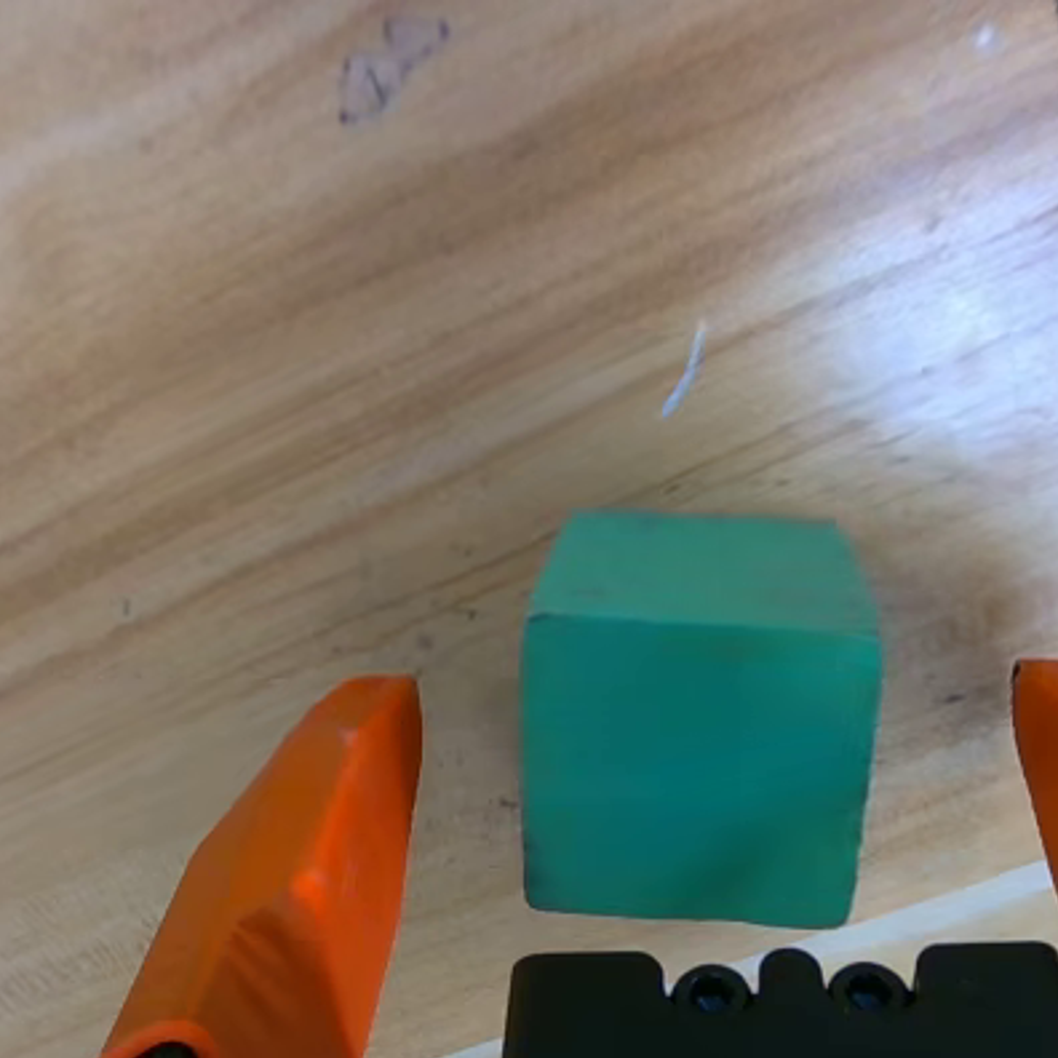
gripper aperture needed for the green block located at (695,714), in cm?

4.0 centimetres

